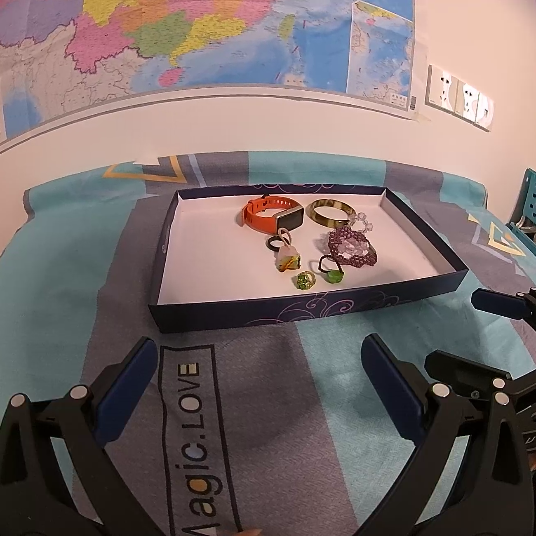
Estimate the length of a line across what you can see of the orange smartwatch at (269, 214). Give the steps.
Physical size ≈ 7.0 cm
Edge pixels: (241, 210), (303, 219)
Apparent size = √((303 - 241)² + (219 - 210)²) = 63 px
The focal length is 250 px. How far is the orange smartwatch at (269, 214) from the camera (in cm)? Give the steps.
Distance = focal length · physical size / apparent size = 250 · 7.0 / 63 = 27.8 cm
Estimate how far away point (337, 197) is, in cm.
32.9
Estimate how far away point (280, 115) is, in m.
0.35
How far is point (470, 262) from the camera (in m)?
0.25
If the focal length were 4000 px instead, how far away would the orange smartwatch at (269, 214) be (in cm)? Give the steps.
Distance = focal length · physical size / apparent size = 4000 · 7.0 / 63 = 444.4 cm
